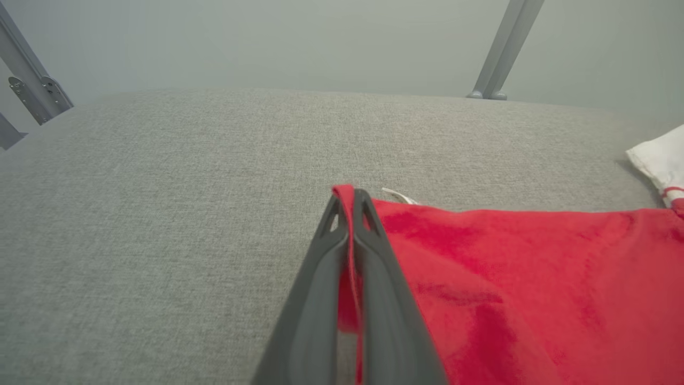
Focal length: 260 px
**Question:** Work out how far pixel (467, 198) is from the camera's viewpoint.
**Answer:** 6.9 inches

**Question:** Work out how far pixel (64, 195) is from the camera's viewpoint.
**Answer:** 6.6 inches

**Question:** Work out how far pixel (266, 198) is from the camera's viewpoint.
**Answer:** 6.6 inches

